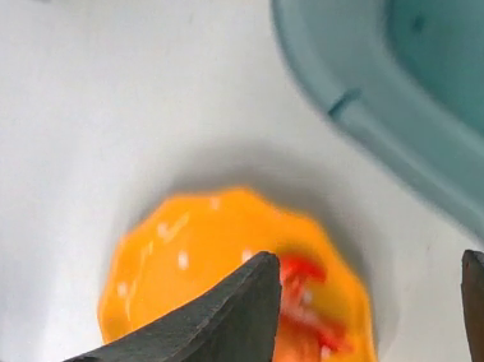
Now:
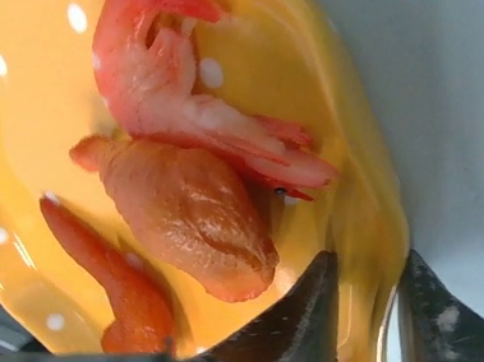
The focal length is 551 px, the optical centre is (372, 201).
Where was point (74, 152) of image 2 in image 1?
hidden
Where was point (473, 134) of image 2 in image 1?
[390, 326]
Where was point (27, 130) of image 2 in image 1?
[172, 292]
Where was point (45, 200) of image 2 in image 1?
hidden
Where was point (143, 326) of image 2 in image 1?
out of view
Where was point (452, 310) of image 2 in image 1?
on the gripper
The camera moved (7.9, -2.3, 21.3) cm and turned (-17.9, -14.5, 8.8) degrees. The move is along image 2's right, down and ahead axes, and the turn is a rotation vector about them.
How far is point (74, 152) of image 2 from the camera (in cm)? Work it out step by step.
Match in image 1: hidden, so can't triangulate
Depth ≈ 16.5 cm
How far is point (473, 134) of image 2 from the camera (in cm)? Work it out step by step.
Match in image 1: (390, 326)
Lens distortion: small
Corrected for the turn = (390, 326) rotated by (17.9, 14.5, -8.8) degrees = (539, 138)
Parallax in x = 539 - 473 = 66 px
Pixels from centre = 539 - 372 = 167 px
Depth = (focal length * move right - pixels from centre * move ahead) / parallax = (551 * 7.9 - 167 * 21.3) / 66 = (4352.9 - 3557.1) / 66 = 795.8 / 66 = 12.1 cm
